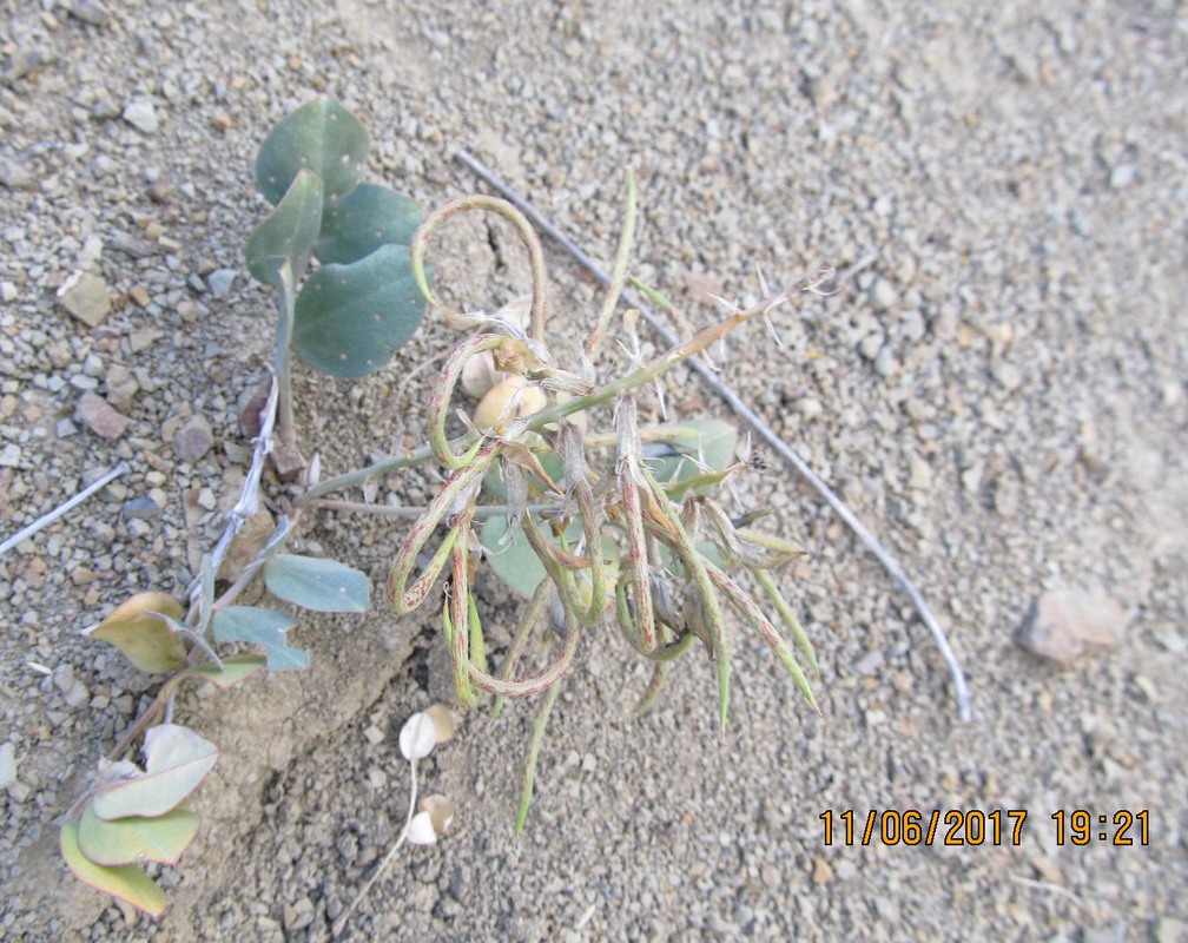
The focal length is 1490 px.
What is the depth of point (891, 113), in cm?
34.4
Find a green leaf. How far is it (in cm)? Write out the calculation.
Position in the image: (527, 559)
Edges: (479, 541), (618, 568)
Apparent size = √((618 - 479)² + (568 - 541)²) = 142 px
Real size ≈ 2.4 cm
Distance from the camera = focal length × real size / apparent size = 1490 × 2.4 / 142 = 25.2 cm
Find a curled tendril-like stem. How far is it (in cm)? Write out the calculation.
Position in the image: (500, 211)
Edges: (422, 221), (543, 279)
Apparent size = √((543 - 422)² + (279 - 221)²) = 134 px
Real size ≈ 2.1 cm
Distance from the camera = focal length × real size / apparent size = 1490 × 2.1 / 134 = 23.4 cm
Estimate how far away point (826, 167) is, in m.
0.33
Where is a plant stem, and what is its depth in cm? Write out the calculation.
Position in the image: (754, 424)
Edges: (460, 149), (969, 719)
Apparent size = √((969 - 460)² + (719 - 149)²) = 764 px
Real size ≈ 15.8 cm
Distance from the camera = focal length × real size / apparent size = 1490 × 15.8 / 764 = 30.8 cm
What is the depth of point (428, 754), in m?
0.28
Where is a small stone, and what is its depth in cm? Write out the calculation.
Position in the image: (1071, 625)
Edges: (1015, 634), (1127, 615)
Apparent size = √((1127 - 1015)² + (634 - 615)²) = 114 px
Real size ≈ 2.4 cm
Distance from the camera = focal length × real size / apparent size = 1490 × 2.4 / 114 = 31.4 cm
